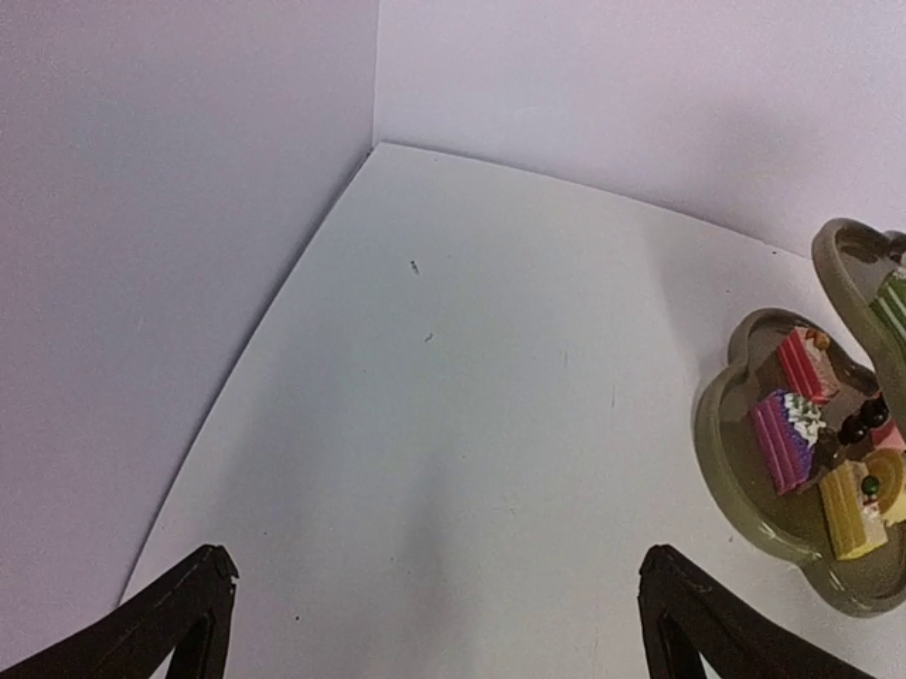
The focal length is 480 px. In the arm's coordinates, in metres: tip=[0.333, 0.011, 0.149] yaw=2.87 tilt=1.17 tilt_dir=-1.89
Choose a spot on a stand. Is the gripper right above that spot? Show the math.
Stand: pixel (715, 453)
Spot straight below the gripper: (400, 640)
Offset right in the image ≈ 0.198 m
Offset up in the image ≈ 0.102 m
Image right, in the arm's axes = (cos(yaw), sin(yaw)) = (cos(2.87), sin(2.87)) = (-0.963, 0.268)
Image up, in the arm's axes = (-sin(yaw), cos(yaw)) = (-0.268, -0.963)
Move = offset right * image right + offset up * image up = 0.198 * (-0.963, 0.268) + 0.102 * (-0.268, -0.963) = (-0.218, -0.045) m
New position = tip + move = (0.333, 0.011) + (-0.218, -0.045) = (0.115, -0.034) m
Distance to move = sqrt((-0.218)^2 + (-0.045)^2) = 0.223 m
Lined up (within 0.02 m)? 0.223 >= 0.02, so no
